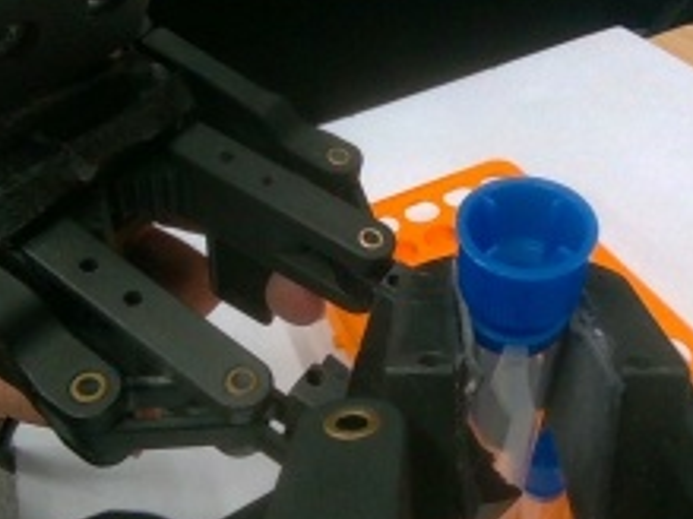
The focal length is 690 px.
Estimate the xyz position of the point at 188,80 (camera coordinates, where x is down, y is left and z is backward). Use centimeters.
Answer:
(-3.8, 3.3, -15.4)

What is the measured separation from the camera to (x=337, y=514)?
0.181ft

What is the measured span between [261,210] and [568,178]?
0.331 metres

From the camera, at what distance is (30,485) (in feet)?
1.090

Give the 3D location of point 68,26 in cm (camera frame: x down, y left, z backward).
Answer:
(-4.2, 4.9, -13.2)

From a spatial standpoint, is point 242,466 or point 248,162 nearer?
point 248,162

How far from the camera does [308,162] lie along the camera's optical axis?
14.8cm

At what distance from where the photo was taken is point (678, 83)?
1.590ft

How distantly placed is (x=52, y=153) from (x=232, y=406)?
60 mm

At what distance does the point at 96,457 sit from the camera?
115mm

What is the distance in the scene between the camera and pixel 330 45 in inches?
42.78

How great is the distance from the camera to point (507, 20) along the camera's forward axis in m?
1.240

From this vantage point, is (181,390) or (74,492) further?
(74,492)

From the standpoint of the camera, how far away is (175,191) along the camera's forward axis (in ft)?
0.484

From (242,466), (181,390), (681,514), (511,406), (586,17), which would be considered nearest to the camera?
(681,514)

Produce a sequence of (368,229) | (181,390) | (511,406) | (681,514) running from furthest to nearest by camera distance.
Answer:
(368,229) > (181,390) > (511,406) > (681,514)

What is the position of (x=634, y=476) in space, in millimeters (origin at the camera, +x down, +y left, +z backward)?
(24, -32, -72)

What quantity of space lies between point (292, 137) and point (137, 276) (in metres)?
0.046

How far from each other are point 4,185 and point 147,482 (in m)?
0.226

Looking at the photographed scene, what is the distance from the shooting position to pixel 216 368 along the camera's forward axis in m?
0.112

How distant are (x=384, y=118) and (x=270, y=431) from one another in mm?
425

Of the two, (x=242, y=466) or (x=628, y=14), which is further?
(x=628, y=14)

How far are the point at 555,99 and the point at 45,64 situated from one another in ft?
1.401
